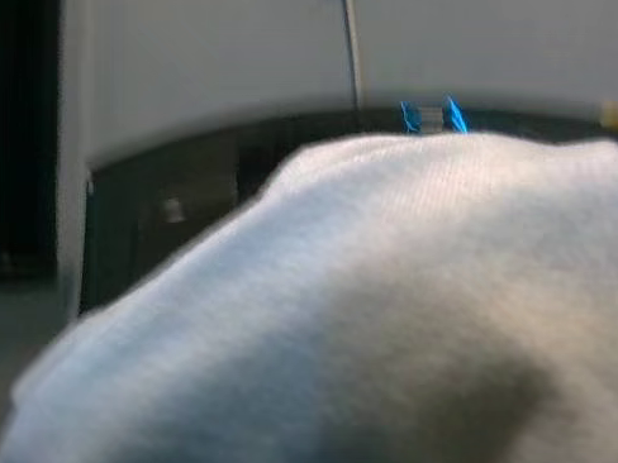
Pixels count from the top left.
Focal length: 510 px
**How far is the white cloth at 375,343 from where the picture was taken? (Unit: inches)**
2.0 inches

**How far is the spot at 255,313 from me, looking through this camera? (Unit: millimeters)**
52 millimeters

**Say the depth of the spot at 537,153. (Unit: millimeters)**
68 millimeters

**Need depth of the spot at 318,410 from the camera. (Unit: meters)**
0.050 meters

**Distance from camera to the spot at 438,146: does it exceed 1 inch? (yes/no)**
Yes

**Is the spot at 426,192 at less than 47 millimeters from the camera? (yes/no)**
No

